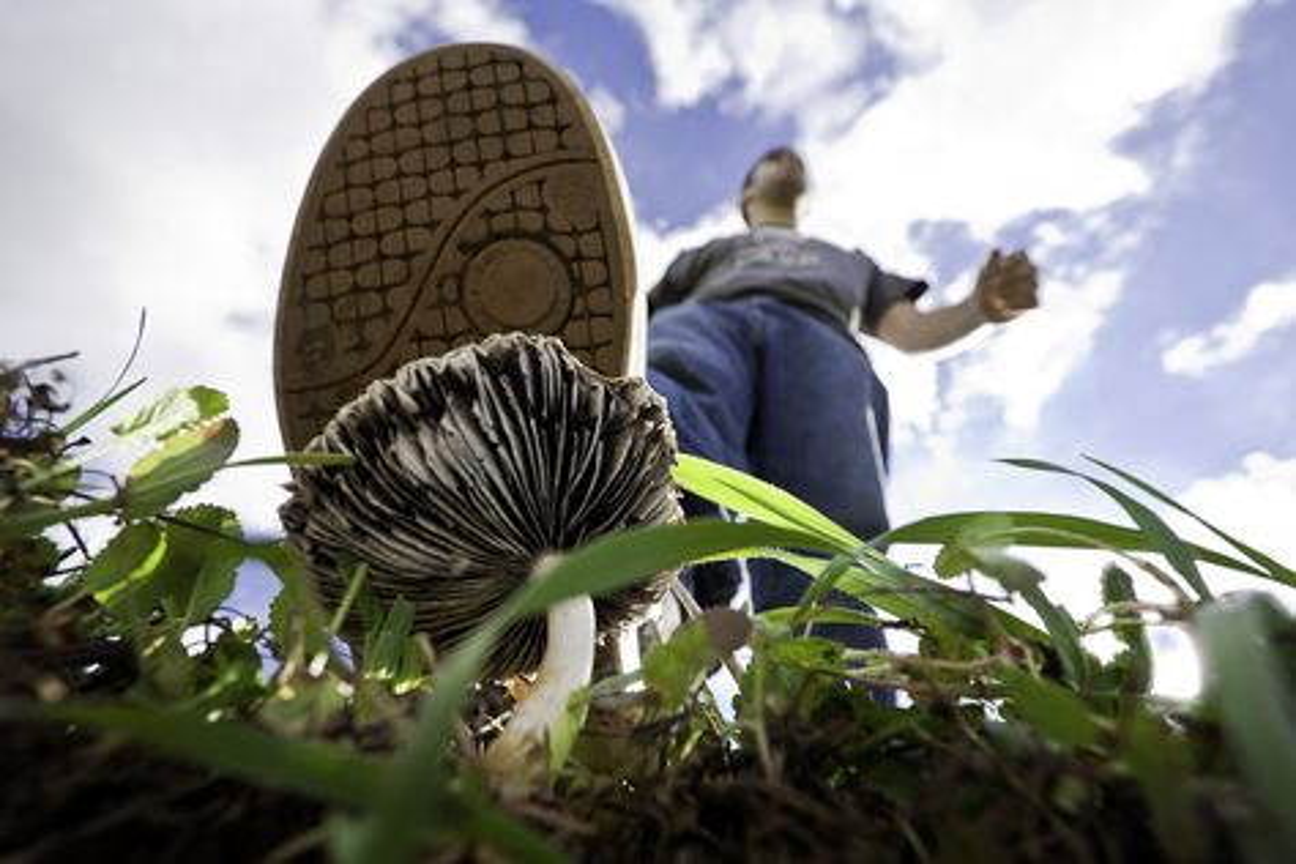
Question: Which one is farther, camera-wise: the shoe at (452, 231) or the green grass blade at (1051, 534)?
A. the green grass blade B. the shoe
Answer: B

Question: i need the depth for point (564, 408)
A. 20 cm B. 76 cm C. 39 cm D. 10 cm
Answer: C

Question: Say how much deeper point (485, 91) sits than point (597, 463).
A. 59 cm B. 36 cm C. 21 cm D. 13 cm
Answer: D

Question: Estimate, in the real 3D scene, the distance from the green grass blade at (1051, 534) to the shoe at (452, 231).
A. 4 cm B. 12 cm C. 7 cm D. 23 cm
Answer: D

